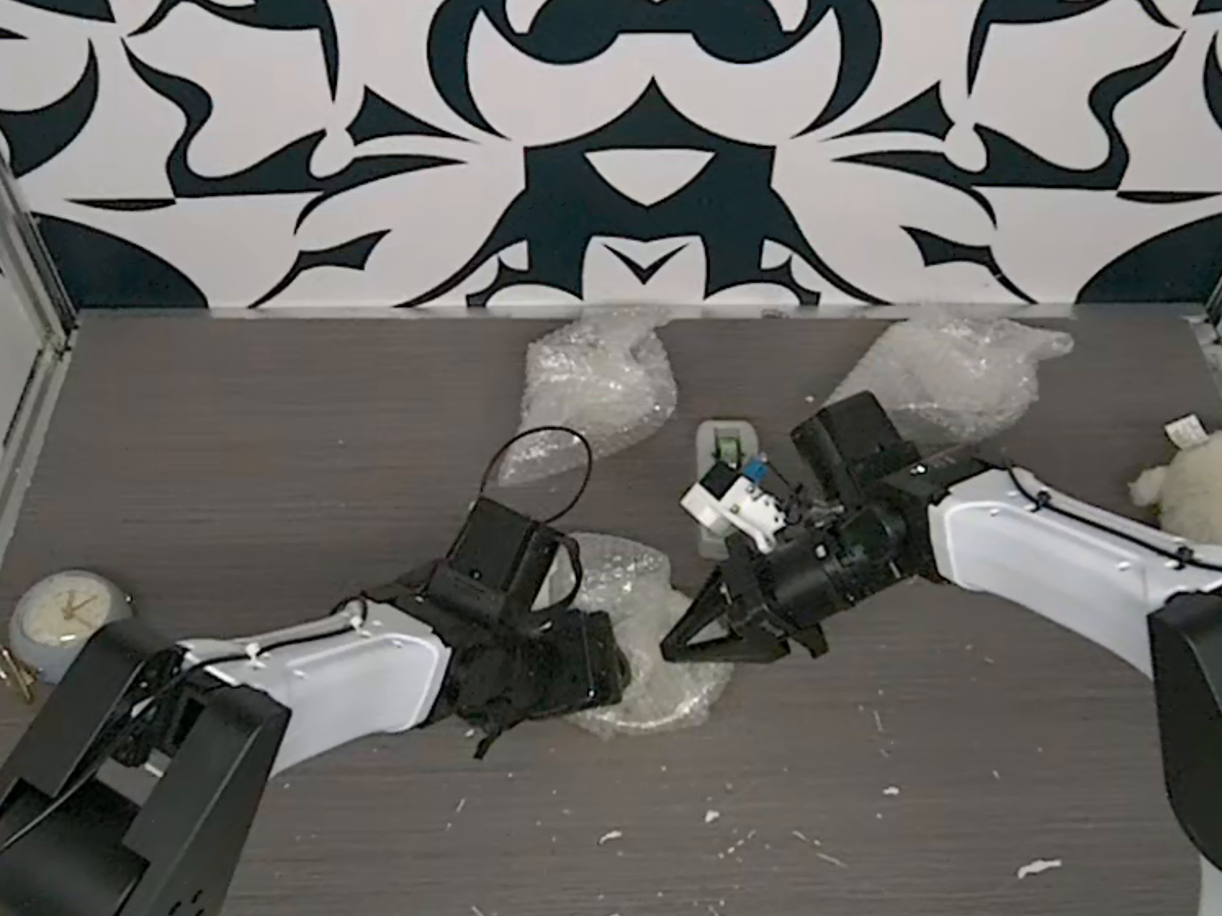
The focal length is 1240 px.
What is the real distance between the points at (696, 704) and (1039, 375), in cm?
45.9
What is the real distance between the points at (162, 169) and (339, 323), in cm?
22.0
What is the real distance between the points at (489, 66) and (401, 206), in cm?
17.6
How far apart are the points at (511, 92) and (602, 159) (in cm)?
10.8
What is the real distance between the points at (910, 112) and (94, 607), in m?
0.81
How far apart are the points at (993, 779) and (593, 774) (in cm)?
29.9
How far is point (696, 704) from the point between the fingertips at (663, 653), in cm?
4.9
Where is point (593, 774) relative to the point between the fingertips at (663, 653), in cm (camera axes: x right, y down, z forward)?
-5.0, 9.8, 4.6
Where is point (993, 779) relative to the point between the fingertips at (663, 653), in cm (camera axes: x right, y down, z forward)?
24.9, 10.1, 4.3
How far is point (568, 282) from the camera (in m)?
1.25
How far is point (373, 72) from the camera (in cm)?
107.2
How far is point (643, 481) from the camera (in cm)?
109.0
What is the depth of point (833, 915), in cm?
86.6
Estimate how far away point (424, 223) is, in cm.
118.5
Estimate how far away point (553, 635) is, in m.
0.87
